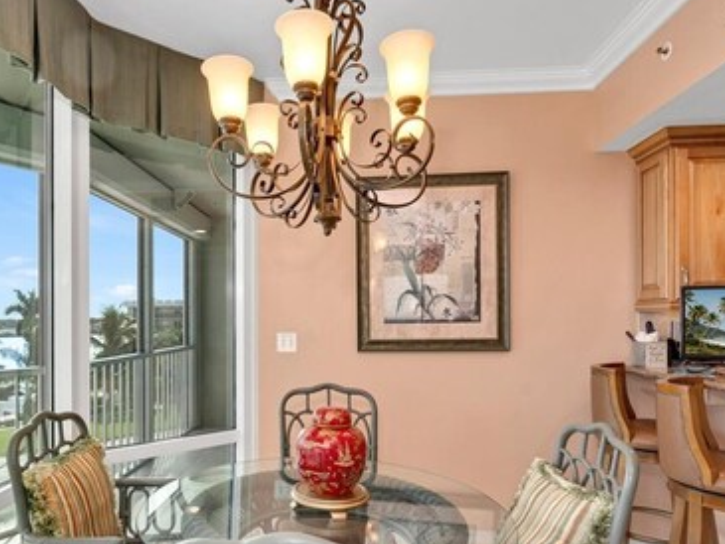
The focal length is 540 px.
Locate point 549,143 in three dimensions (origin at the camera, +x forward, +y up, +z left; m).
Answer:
(3.32, 0.71, -1.04)

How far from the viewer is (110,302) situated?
8.75 feet

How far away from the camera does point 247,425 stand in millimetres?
3079

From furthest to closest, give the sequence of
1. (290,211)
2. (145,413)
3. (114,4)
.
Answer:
(145,413) → (114,4) → (290,211)

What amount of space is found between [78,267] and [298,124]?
145 cm

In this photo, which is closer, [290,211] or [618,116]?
[290,211]

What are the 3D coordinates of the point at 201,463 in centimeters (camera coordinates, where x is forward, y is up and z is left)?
(268, -101, 85)

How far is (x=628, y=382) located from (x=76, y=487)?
2905mm

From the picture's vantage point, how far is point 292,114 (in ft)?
5.87

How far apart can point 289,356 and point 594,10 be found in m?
2.28

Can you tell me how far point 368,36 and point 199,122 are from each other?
39.0 inches

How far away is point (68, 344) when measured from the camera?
7.77 feet

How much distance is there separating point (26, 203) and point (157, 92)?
0.88 meters

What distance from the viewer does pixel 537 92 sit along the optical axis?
3.34 meters

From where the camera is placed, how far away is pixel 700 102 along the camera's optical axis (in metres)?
2.70

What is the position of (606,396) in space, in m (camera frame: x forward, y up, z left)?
(2.83, -0.64, -1.21)

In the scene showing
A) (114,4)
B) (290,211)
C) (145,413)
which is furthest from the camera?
(145,413)

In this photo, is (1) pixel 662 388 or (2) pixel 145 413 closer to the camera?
(1) pixel 662 388

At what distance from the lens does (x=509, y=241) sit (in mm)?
3236

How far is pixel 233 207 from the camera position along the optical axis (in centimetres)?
326

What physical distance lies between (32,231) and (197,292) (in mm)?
1000

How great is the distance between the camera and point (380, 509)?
1.73 metres

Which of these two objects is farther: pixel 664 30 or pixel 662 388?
pixel 664 30
